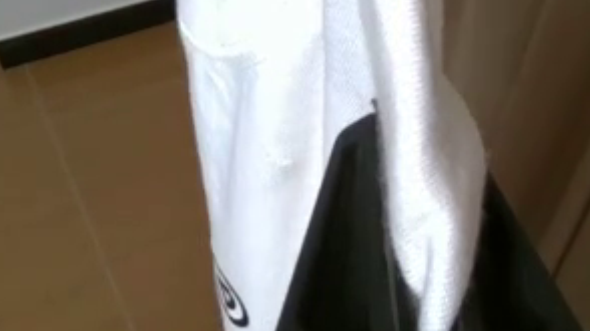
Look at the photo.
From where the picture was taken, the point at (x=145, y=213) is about 1.48 metres away.
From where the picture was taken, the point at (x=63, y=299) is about 1.33 metres away.
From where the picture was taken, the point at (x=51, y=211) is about 1.48 metres away.
